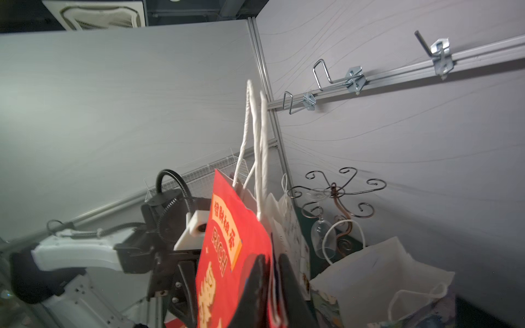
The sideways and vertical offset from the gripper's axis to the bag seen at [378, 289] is 227 mm right and 314 mm down.
